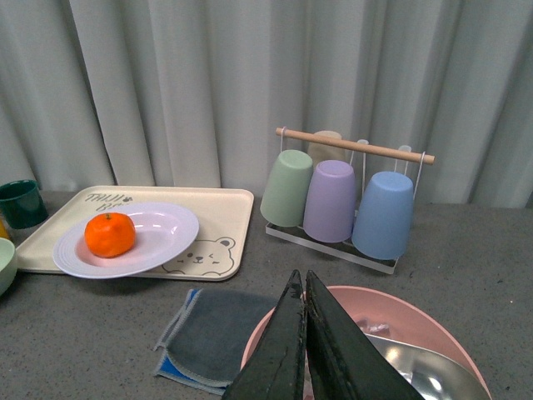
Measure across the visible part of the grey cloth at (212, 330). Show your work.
True size ≈ 12.9 cm
Endpoints: (183, 384), (234, 291)
Size in the image = sqrt((234 - 183)^2 + (384 - 291)^2) = 106 px
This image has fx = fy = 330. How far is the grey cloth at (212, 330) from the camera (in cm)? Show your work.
Distance from the camera = focal length * true size / size in the image = 330 * 12.9 / 106 = 40.2 cm
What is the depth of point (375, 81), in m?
0.627
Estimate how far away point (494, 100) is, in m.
0.591
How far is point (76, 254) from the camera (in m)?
0.500
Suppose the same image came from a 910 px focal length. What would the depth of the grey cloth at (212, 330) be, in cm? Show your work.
Distance from the camera = focal length * true size / size in the image = 910 * 12.9 / 106 = 110.7 cm
